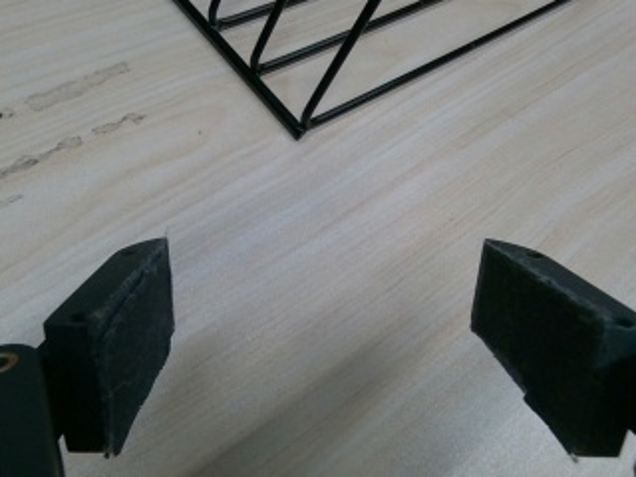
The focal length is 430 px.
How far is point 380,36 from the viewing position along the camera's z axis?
0.196 meters

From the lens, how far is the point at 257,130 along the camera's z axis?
0.528ft

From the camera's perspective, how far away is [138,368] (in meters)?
0.073

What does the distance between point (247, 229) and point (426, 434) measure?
3.19 inches

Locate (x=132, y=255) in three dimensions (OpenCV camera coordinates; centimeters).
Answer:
(-3.6, 0.3, 8.1)

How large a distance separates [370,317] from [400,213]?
40 millimetres

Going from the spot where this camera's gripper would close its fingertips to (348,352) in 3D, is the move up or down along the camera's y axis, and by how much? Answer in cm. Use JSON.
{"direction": "down", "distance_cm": 2.6}

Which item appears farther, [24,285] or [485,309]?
[24,285]

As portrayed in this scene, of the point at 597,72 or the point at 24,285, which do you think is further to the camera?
the point at 597,72

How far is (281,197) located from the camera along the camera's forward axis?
15.0 cm

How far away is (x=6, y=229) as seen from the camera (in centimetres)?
12.8

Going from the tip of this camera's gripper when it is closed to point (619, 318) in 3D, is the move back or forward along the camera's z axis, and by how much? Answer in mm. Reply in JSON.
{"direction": "back", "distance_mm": 45}

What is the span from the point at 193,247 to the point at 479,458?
0.103 meters

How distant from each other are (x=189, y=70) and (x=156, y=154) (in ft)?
0.141

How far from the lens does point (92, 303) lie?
6.4 cm

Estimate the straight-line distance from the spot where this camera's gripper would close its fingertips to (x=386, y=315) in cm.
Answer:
3.4

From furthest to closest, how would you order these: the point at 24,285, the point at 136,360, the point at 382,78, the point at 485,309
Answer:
the point at 382,78, the point at 24,285, the point at 485,309, the point at 136,360

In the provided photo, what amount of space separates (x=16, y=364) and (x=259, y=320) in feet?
0.249

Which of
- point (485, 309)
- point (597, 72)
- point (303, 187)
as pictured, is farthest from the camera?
point (597, 72)

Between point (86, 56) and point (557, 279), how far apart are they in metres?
0.178

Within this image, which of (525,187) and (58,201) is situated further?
(525,187)

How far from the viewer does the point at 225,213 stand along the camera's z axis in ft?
0.470

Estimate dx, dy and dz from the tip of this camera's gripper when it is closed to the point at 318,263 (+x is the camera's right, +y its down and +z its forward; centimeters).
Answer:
(-0.1, 0.1, 2.7)

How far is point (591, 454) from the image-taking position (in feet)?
0.241

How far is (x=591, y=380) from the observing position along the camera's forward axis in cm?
7.0

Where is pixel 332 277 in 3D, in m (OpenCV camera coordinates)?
(0.004, 0.012, 0.139)

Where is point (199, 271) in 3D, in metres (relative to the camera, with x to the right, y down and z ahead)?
(-0.037, 0.010, 0.133)
